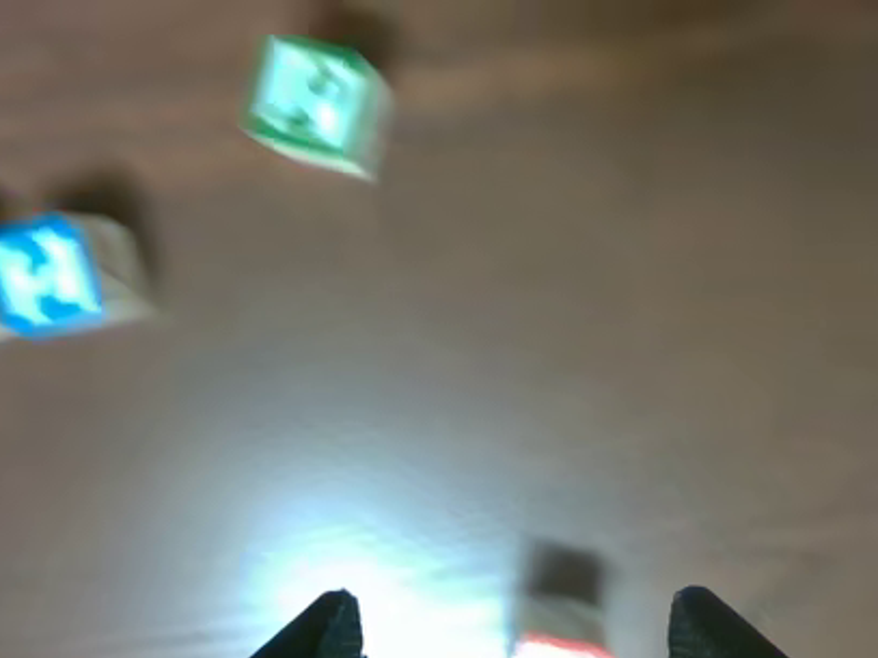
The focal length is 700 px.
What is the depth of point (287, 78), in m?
0.197
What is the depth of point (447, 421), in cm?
24.5
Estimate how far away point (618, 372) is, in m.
0.243
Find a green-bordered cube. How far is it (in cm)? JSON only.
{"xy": [322, 96], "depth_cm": 19.8}
